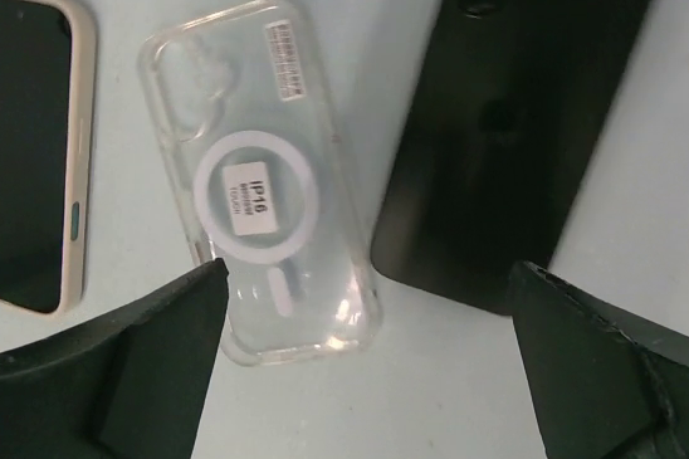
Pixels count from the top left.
(1) Checking: how far is the case at (233, 78) from my camera right now?
Solution: 20.5 centimetres
(2) Any idea how far the case at (233, 78) is from the beige-rimmed phone at (29, 38)?
Solution: 9.2 centimetres
(3) Sanity check: how long is the case at (233, 78) really?
Solution: 15.4 centimetres
(4) Depth reading at the beige-rimmed phone?
Solution: 21.0 centimetres
